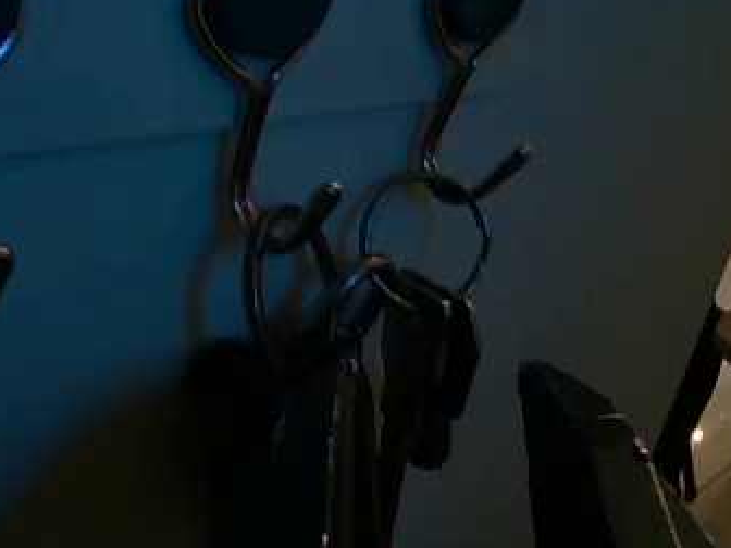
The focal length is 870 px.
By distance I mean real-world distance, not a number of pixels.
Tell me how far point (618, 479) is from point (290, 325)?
79mm

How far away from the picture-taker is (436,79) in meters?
0.15

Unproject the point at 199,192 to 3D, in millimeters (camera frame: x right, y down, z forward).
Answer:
(-24, -12, 125)

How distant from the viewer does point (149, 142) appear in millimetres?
115

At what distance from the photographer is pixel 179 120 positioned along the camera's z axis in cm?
11.6

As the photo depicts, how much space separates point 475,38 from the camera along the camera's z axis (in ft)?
0.49

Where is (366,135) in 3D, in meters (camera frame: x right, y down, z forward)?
(0.000, -0.023, 0.147)

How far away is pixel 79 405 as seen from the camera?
0.13m

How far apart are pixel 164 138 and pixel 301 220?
0.086 feet

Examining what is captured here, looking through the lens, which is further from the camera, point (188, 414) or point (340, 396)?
point (188, 414)

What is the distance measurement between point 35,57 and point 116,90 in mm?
12

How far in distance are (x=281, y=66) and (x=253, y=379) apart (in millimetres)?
52

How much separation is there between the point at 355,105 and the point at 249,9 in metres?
0.03

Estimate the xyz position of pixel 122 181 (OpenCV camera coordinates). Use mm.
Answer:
(-32, -12, 115)

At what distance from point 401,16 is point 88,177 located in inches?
2.30

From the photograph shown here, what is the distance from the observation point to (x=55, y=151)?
0.10 meters

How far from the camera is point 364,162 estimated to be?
15.0 centimetres

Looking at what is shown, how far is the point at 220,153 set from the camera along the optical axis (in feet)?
0.41

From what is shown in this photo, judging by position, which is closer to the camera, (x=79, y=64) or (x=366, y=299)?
(x=79, y=64)

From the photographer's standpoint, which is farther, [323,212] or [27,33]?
[323,212]

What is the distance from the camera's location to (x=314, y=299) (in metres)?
0.15
